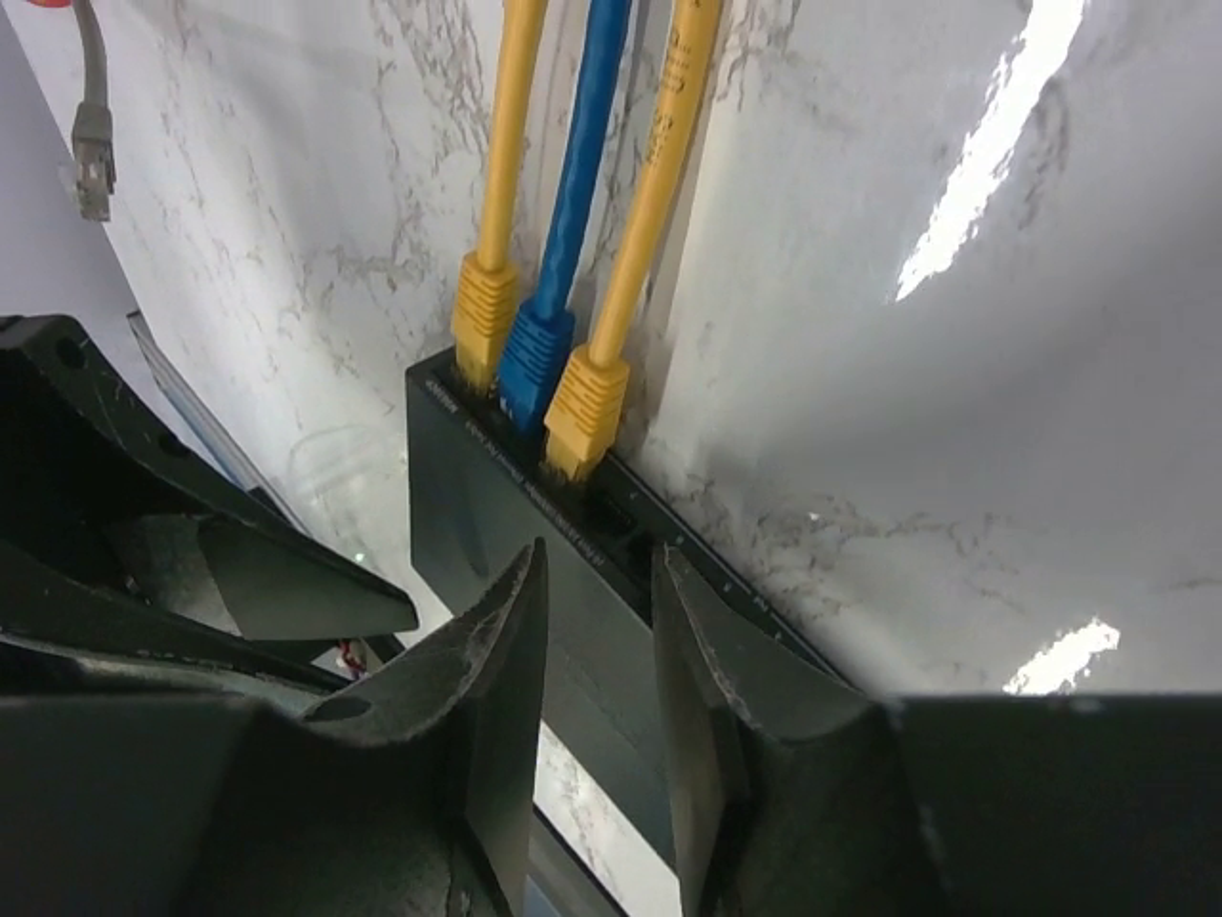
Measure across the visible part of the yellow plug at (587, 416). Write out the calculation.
Physical span ≈ 1.3 cm
Opposite edges: (553, 403), (615, 427)
Apparent span = √((615 − 553)² + (427 − 403)²) = 66 px
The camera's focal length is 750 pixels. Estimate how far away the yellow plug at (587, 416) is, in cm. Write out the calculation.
Depth = focal length × physical span / apparent span = 750 × 1.3 / 66 = 14.8 cm
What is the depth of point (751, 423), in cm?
13.8
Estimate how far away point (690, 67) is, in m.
0.101
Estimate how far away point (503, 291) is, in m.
0.153
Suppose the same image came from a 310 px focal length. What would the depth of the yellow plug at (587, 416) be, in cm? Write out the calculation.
Depth = focal length × physical span / apparent span = 310 × 1.3 / 66 = 6.1 cm
